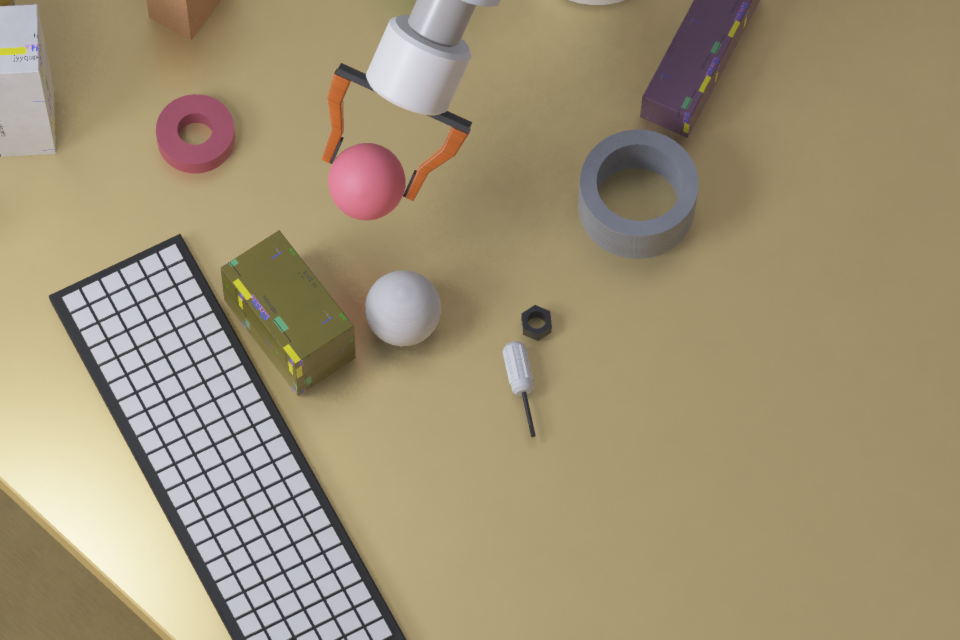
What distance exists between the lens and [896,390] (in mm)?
3316

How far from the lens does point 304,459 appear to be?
3.268 metres

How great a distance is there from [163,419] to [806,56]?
2.244ft

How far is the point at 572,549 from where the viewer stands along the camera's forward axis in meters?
3.252

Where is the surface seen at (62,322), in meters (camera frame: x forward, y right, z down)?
(3.324, -0.368, 0.002)

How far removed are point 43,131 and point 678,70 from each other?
22.53 inches

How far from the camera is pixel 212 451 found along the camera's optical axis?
10.718 feet

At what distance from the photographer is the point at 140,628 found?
164.61 inches

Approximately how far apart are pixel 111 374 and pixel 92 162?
0.218 meters

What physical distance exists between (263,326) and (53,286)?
212mm

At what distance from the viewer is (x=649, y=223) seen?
332.7 cm

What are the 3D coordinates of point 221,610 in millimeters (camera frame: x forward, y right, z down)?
(3210, -220, 248)

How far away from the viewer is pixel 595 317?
3.342 meters

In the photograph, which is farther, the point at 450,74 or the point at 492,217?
the point at 492,217

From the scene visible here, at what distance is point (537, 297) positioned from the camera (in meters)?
3.349
